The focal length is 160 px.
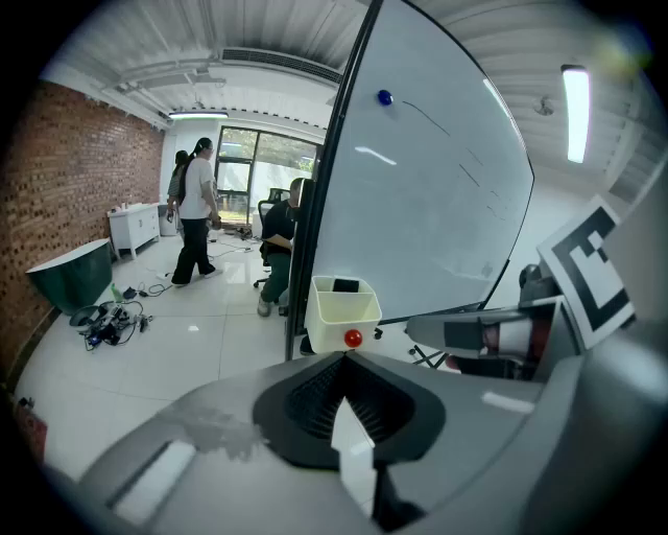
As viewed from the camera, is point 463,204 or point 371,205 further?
point 463,204

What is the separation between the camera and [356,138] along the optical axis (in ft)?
0.676

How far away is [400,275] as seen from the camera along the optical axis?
15.49 inches

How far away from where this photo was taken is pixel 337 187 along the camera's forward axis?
234mm

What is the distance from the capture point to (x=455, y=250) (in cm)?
43.7

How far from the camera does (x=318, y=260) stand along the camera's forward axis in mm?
281

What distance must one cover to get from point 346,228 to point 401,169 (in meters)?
0.158

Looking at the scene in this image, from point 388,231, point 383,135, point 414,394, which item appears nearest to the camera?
point 414,394

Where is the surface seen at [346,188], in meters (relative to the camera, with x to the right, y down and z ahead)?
(0.016, -0.130, 0.240)

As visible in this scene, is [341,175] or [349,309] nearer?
[341,175]

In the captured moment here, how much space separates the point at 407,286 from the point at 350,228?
265mm

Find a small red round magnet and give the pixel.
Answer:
(354, 339)

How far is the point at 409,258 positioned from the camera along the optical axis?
1.236 feet

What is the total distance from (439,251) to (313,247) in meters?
0.368

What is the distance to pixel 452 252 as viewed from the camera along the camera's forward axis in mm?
435

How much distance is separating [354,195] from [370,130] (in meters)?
0.115

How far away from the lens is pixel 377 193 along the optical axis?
26.6cm

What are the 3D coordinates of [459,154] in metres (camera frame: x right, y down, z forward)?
(0.307, -0.284, 0.279)
